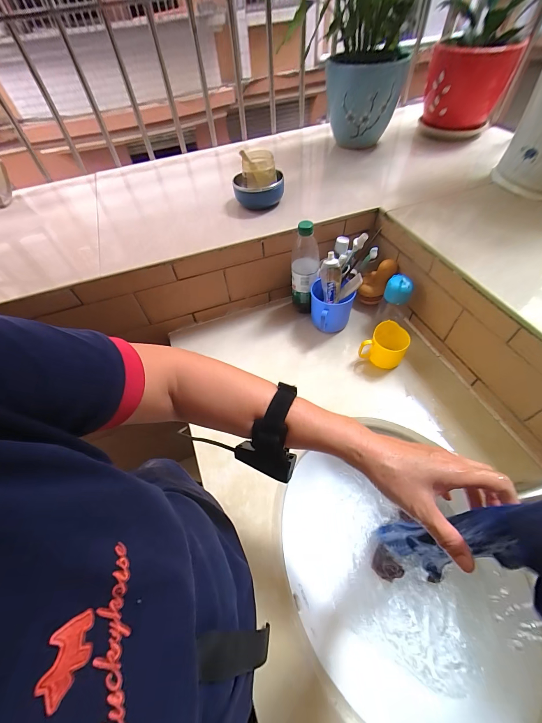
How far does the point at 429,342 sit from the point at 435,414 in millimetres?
162

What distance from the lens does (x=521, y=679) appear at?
0.40 metres

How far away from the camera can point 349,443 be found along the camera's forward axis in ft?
0.96

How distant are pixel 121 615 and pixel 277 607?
307 mm

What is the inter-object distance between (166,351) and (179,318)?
0.42m

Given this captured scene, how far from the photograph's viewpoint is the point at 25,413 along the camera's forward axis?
19.1cm

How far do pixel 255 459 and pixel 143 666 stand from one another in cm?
18.7

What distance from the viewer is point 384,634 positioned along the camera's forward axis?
1.595 feet

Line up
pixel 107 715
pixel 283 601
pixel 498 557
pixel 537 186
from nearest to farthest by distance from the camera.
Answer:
1. pixel 107 715
2. pixel 498 557
3. pixel 283 601
4. pixel 537 186

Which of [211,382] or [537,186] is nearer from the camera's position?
[211,382]

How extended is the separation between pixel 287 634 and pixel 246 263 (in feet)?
2.13

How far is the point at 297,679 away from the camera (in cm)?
36.6

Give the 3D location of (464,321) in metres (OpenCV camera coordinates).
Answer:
(0.356, -0.074, 0.539)

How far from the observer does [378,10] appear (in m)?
0.67

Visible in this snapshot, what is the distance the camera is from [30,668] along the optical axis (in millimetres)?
149

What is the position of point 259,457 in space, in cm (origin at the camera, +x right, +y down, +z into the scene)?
(-1.4, 11.3, 34.2)

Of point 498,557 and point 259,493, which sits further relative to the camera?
point 259,493

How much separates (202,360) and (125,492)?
14.4 centimetres

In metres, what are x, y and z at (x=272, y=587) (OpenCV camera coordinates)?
(0.001, 0.330, 0.426)

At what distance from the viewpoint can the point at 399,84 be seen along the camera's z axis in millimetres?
693

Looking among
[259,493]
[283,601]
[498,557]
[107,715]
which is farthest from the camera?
[259,493]

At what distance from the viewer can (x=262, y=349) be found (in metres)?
0.70

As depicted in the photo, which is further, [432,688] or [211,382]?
[432,688]
